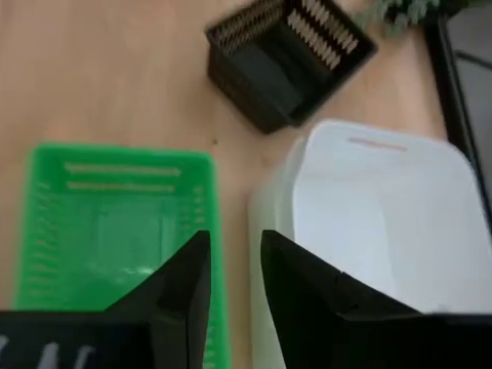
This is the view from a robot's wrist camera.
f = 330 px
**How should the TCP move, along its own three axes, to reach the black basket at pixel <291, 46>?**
8.3 cm right, 7.0 cm up, 28.8 cm forward

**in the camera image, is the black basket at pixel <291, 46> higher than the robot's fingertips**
Yes

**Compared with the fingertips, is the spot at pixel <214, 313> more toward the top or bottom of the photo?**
Bottom

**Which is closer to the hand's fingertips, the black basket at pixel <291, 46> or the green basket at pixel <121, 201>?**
The green basket

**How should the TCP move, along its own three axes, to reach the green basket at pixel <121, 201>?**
7.1 cm left, 4.1 cm down, 13.0 cm forward

